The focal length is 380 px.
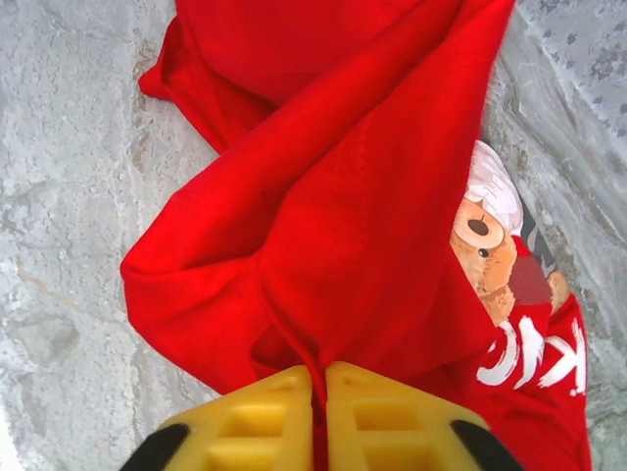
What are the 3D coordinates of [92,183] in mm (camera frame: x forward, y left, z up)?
(269, 157, 37)

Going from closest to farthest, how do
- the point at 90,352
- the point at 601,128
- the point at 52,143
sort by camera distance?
1. the point at 90,352
2. the point at 52,143
3. the point at 601,128

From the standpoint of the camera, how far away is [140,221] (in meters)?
0.270

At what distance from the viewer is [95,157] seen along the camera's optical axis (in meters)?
0.275

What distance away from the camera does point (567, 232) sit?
1.318ft

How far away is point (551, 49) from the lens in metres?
0.512

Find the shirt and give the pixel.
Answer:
(322, 197)

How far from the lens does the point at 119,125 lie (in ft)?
0.949

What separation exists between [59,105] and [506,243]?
14.41 inches

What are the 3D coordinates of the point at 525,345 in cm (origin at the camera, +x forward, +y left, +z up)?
(27.8, -15.4, -8.0)

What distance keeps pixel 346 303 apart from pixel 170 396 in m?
0.186

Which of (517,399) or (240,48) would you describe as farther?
(240,48)

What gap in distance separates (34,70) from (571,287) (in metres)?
0.506

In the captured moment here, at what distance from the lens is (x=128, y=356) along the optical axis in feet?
0.787

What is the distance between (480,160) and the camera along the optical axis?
0.357 meters

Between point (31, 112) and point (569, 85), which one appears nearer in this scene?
point (31, 112)

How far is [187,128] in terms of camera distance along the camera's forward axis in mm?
306

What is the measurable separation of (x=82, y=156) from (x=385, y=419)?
28.5 centimetres
